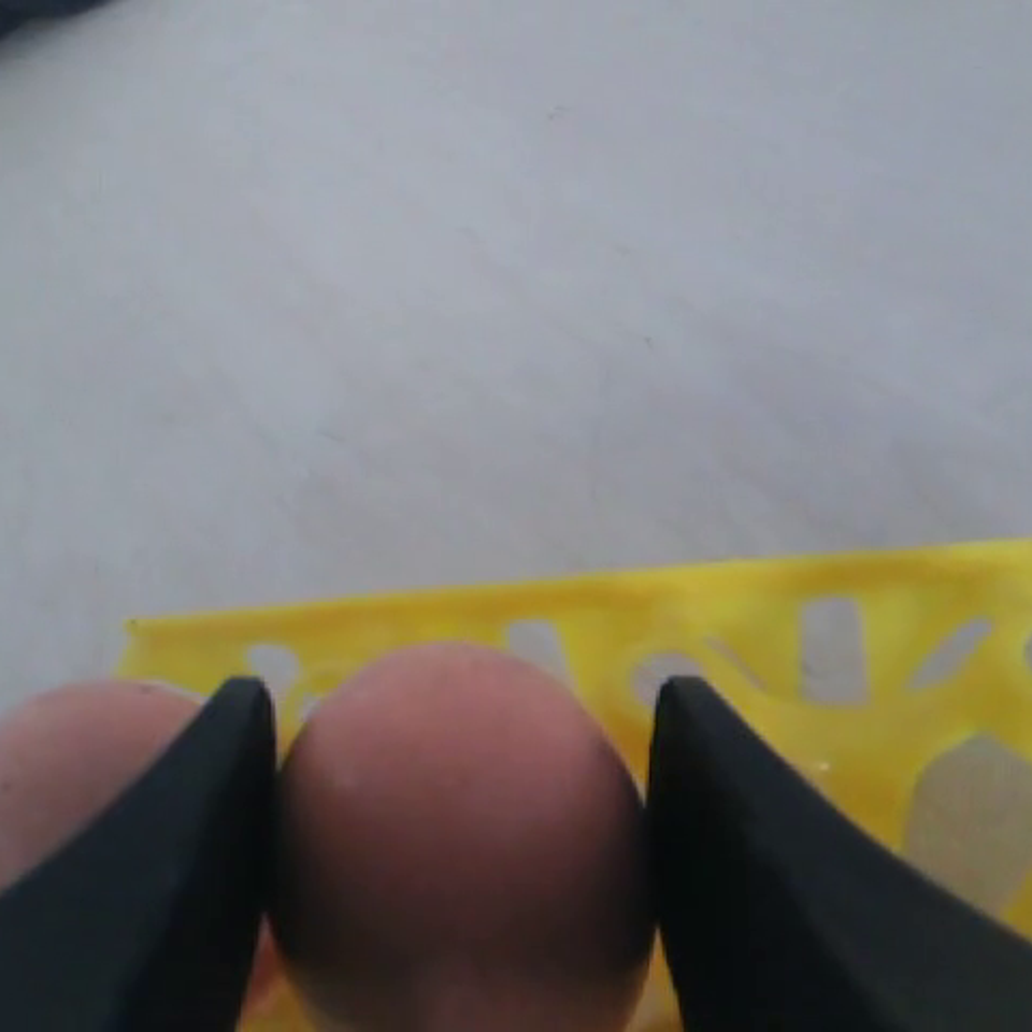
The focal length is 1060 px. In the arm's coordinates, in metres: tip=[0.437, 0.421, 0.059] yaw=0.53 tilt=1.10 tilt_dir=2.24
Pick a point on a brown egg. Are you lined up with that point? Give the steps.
Brown egg: at (456, 839)
Spot straight below the gripper: (467, 751)
Gap right in the image ≈ 0.003 m
Gap up in the image ≈ -0.017 m
Image right, in the arm's axes = (cos(yaw), sin(yaw)) = (cos(0.53), sin(0.53)) = (0.863, 0.506)
Image up, in the arm's axes = (-sin(yaw), cos(yaw)) = (-0.506, 0.863)
Move = gap right × image right + gap up × image up = 0.003 × (0.863, 0.506) + (-0.017) × (-0.506, 0.863) = (0.011, -0.013) m
Goal = tip + move = (0.437, 0.421) + (0.011, -0.013) = (0.448, 0.408) m
Length of the move = √(0.011² + (-0.013)²) = 0.017 m
Lined up (within 0.02 m)? 0.017 < 0.02, so yes
